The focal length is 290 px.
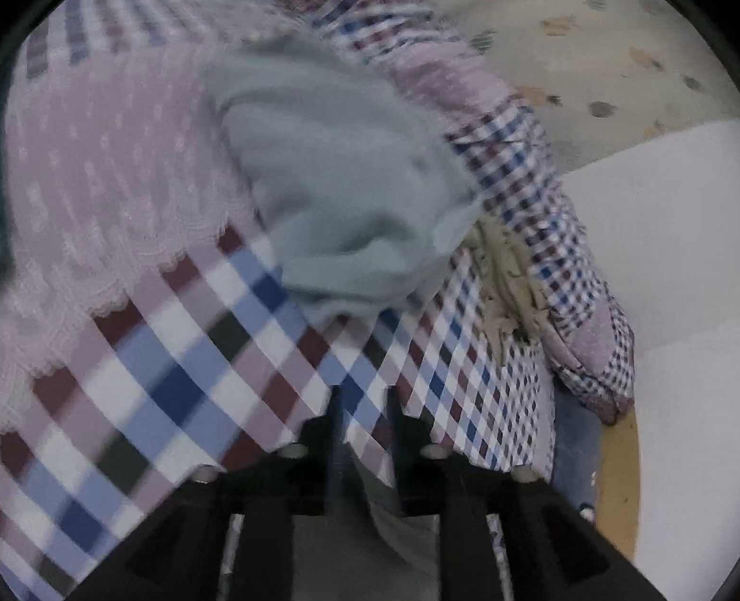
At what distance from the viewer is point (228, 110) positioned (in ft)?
0.574

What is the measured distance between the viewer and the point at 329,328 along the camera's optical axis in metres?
0.225

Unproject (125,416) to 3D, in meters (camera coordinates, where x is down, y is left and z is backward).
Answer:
(0.052, 0.114, -0.093)

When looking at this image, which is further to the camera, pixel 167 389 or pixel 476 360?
pixel 476 360

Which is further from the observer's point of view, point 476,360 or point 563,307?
point 563,307

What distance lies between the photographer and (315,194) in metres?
0.175

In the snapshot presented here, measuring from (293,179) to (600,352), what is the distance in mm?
1032

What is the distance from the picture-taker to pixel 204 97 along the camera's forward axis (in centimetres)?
19.3

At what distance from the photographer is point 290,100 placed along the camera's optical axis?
169 millimetres

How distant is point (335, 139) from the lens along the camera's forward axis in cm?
17.7

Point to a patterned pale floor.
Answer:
(607, 51)

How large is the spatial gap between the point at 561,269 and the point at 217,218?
778 mm

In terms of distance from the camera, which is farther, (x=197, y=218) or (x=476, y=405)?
(x=476, y=405)

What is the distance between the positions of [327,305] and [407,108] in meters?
0.183

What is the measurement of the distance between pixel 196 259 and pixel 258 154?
0.285 ft

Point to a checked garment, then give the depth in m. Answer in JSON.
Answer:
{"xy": [187, 385], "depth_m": 0.124}

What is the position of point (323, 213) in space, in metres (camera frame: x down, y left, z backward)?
(-0.055, 0.029, -0.178)

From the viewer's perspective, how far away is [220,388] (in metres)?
0.137

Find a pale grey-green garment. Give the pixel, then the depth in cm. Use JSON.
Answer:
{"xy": [340, 190], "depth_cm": 17.4}

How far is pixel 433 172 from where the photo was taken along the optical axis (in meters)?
0.233
